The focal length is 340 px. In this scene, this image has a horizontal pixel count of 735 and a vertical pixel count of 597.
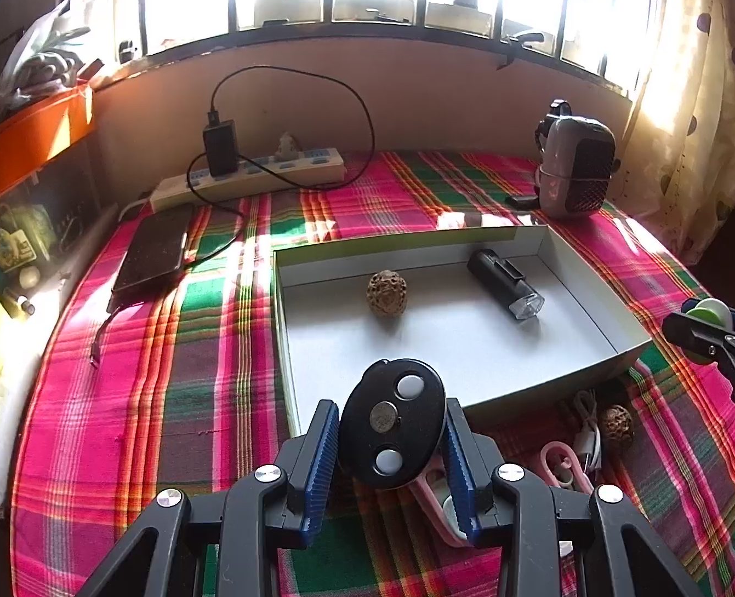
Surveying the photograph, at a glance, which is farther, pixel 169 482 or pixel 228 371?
pixel 228 371

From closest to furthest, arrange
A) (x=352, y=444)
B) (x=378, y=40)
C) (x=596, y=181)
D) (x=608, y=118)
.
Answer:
(x=352, y=444), (x=596, y=181), (x=378, y=40), (x=608, y=118)

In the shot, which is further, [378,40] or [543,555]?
[378,40]

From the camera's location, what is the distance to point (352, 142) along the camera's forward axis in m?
0.496

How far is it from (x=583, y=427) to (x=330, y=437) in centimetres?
15.2

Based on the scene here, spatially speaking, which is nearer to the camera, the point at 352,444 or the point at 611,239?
the point at 352,444

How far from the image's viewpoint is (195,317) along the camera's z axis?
9.20 inches

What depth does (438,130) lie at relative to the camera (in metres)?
0.509

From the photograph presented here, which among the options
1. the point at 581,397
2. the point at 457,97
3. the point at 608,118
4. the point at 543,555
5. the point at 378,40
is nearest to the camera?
the point at 543,555

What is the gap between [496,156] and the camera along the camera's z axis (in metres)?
0.537

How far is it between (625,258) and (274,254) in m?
0.381

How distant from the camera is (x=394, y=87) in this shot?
449 mm

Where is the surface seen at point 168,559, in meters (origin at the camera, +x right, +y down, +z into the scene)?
(-0.042, 0.051, 0.044)

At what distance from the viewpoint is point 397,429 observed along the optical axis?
10.4 cm

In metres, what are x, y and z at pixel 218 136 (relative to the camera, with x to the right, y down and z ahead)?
(-0.184, -0.202, 0.353)

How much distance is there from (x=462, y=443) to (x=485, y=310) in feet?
0.548

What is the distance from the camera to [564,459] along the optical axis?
0.455ft

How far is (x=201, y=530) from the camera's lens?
6.0cm

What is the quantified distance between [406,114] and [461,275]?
1.151 ft

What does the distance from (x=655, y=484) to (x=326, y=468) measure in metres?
0.207

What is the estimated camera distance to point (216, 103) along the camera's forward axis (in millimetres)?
402

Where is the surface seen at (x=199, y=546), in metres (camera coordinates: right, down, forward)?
(-0.044, 0.061, 0.060)

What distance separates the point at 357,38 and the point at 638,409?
1.798 ft
